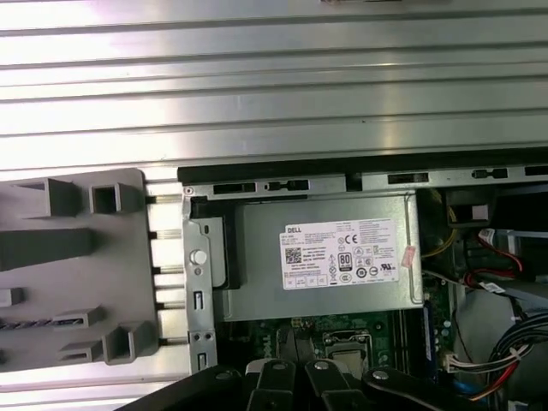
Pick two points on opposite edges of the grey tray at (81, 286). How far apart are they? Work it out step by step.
True size: about 20.0 cm
Edges: (66, 175), (80, 362)
Size in pixels = sqrt((80 - 66)^2 + (362 - 175)^2) = 188 px
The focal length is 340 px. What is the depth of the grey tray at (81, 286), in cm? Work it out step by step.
Distance = focal length * true size / size in pixels = 340 * 20.0 / 188 = 36.2 cm
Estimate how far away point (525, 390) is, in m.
0.383
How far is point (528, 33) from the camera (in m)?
0.390
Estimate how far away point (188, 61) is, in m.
0.383
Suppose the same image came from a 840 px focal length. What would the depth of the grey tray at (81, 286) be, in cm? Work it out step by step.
Distance = focal length * true size / size in pixels = 840 * 20.0 / 188 = 89.4 cm
